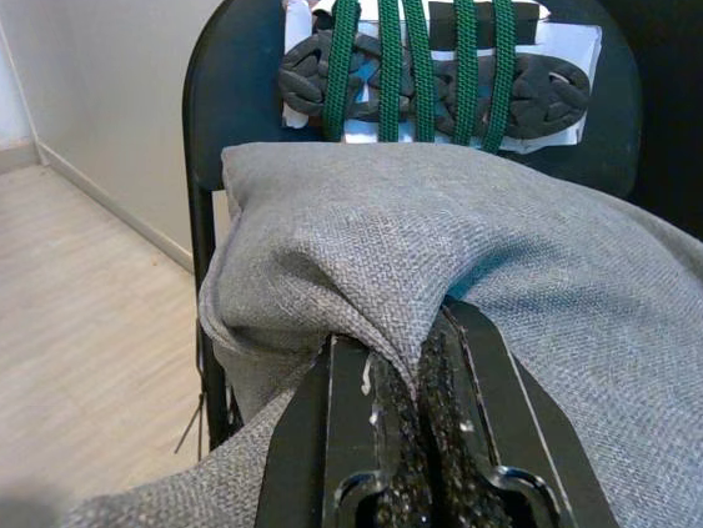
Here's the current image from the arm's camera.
Tell me the distance from the viewpoint to the surface at (513, 217).
Options: 12cm | 6cm | 43cm | 23cm

12cm

Of the two, the surface at (314, 239) and the surface at (609, 131), which is closest to the camera?
Options: the surface at (314, 239) | the surface at (609, 131)

the surface at (314, 239)

What distance separates the surface at (387, 197) from the camera?
Options: 3cm | 11cm | 24cm | 5cm

11cm

I want to know how far the surface at (447, 259) is from the camera.
Options: 9cm | 27cm | 16cm

9cm

What depth would a depth sensor at the camera report for the surface at (420, 224)?
Options: 5cm | 10cm

10cm

Find the real distance, not the image one, between the surface at (314, 239) and the surface at (513, 217).
Options: 1cm | 3cm | 5cm | 10cm

5cm

How far off is the surface at (530, 9) from whoever took this picture?
Options: 41cm | 83cm

41cm

